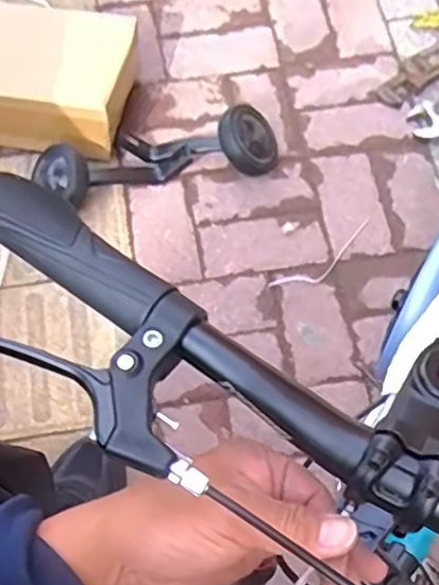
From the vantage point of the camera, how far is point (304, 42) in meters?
1.339

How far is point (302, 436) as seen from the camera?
0.322 meters

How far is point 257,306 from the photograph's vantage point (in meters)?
1.039

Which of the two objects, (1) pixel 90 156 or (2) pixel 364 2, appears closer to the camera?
(1) pixel 90 156

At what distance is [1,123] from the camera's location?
1164 mm

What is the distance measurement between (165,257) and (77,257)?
0.740 metres

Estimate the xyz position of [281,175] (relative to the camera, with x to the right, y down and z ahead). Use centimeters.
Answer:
(10.0, -18.2, 118.3)

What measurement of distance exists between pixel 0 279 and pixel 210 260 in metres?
0.326

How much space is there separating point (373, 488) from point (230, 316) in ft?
2.379

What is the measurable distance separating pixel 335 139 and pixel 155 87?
33.1 cm

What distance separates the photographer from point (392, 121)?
1.230 metres

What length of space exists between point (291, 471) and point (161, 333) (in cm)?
9.9

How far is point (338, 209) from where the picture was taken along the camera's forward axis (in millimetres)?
1133

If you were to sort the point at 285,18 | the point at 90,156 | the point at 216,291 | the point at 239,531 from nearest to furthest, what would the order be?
the point at 239,531, the point at 216,291, the point at 90,156, the point at 285,18

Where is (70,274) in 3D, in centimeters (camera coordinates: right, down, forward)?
(-7.6, -0.7, 35.6)

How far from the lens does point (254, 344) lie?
1.001m

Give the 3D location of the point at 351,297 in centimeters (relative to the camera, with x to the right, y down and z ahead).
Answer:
(19.9, 1.4, 105.4)

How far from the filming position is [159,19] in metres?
1.384

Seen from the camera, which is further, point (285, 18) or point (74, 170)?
point (285, 18)

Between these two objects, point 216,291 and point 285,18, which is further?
point 285,18

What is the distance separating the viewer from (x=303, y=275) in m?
1.076

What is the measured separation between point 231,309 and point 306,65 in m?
0.516

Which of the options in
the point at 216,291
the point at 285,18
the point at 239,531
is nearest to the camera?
the point at 239,531
